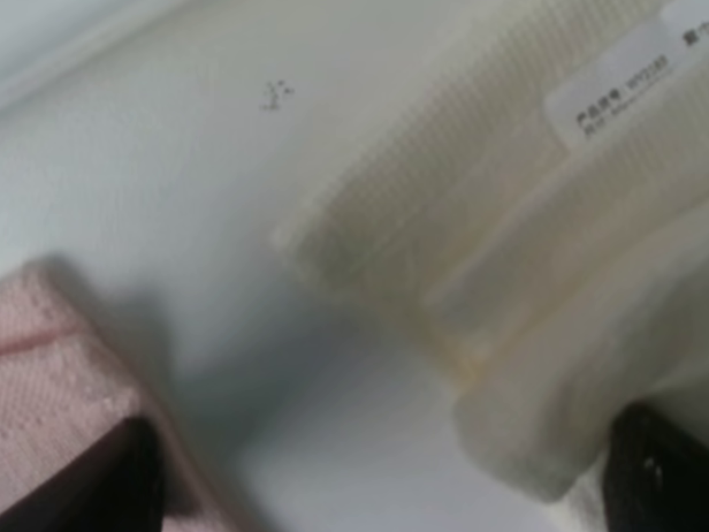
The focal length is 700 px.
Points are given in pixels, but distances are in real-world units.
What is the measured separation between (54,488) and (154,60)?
0.183ft

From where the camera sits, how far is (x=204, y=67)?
0.095m

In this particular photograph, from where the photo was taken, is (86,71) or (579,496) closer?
(86,71)

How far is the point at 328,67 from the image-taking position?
0.314 ft

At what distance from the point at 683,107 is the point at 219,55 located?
6.6 cm

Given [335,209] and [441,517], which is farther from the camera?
[441,517]

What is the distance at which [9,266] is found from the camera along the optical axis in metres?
0.103

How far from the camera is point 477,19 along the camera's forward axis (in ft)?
0.311

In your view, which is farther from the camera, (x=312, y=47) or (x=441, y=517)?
(x=441, y=517)

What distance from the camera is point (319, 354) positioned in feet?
0.365

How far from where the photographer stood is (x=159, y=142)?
9.8 cm

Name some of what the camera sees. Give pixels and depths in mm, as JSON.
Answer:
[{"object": "small white tag", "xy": [623, 89], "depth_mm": 100}, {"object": "cream towel", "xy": [475, 264], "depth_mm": 106}]

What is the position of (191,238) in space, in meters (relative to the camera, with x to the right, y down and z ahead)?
(-0.024, -0.004, 0.103)

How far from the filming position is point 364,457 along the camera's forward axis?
118 mm

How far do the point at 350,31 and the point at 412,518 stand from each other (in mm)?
82

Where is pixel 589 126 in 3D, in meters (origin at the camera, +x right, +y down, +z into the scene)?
(0.034, -0.020, 0.101)

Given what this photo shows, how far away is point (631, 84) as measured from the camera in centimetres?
9.9

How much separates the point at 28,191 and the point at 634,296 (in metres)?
0.089
